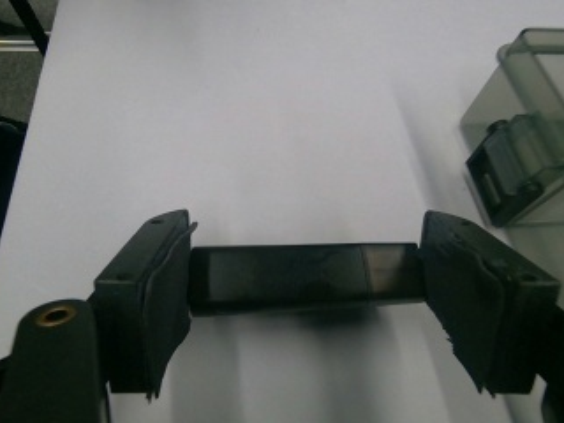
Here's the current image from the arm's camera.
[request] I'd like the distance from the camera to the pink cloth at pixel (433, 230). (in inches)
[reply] no pink cloth in view
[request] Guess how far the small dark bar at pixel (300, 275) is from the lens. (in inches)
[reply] 3.4in
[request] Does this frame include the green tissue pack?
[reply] nope
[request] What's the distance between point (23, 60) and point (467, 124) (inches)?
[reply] 52.8in
